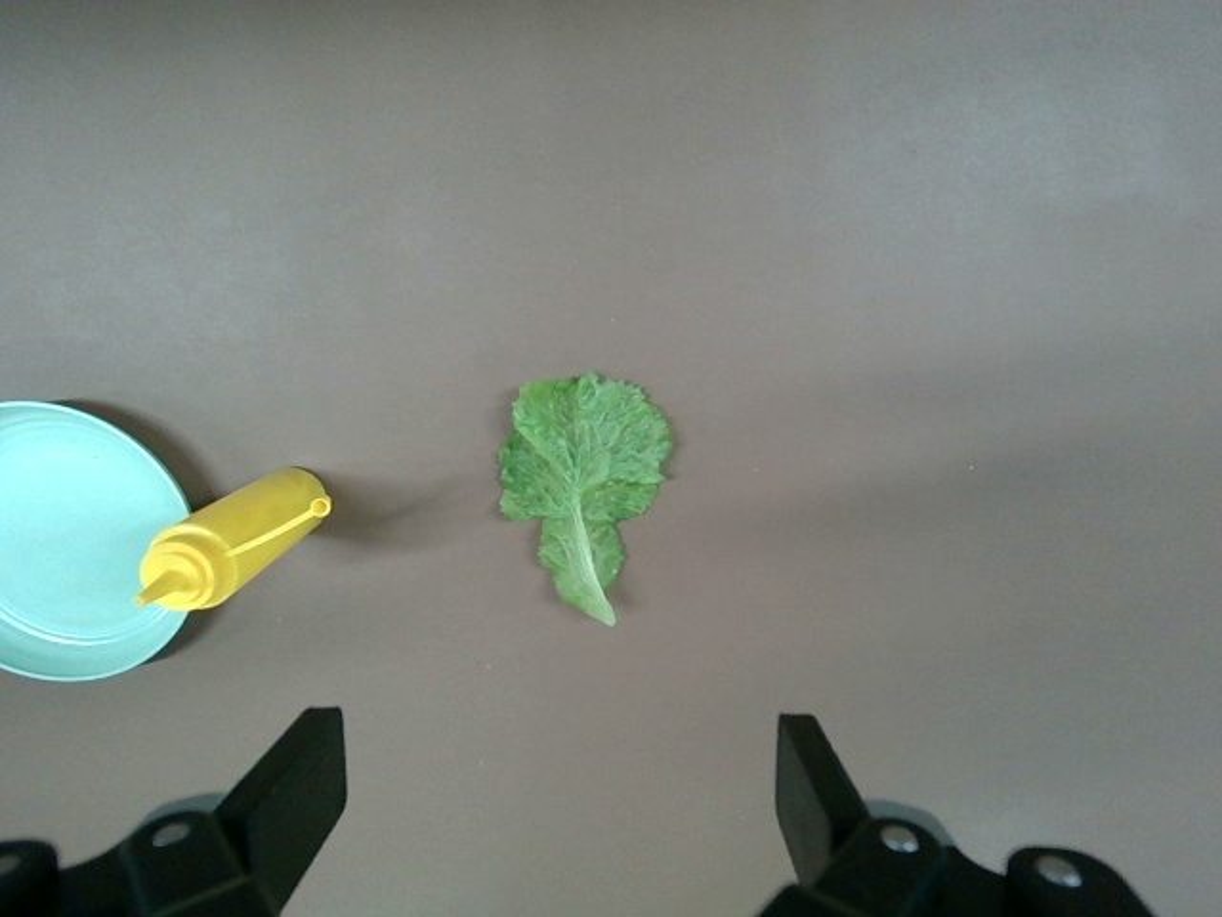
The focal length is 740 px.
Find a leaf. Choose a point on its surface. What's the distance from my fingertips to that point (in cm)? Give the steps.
Where the fingertips would meet: at (567, 731), depth ≈ 16.4 cm
Leaf: at (587, 447), depth ≈ 49.9 cm
Forward = object depth − fingertip depth = 49.9 − 16.4 = 33.5 cm
Right of the fingertips ≈ -0.9 cm
Down from the fingertips ≈ -6.9 cm
Distance = √(forward² + right² + down²) = √(33.5² + (-0.9)² + (-6.9)²) = 34.2 cm
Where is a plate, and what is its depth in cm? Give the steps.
Pixel: (86, 495)
Edge pixels: (94, 417), (94, 679)
Apparent span = 679 − 417 = 262 px
Physical span ≈ 18.6 cm
Distance = focal length × physical span / apparent span = 740 × 18.6 / 262 = 52.5 cm
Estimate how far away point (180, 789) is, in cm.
56.5
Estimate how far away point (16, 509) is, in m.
0.508
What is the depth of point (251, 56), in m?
0.456
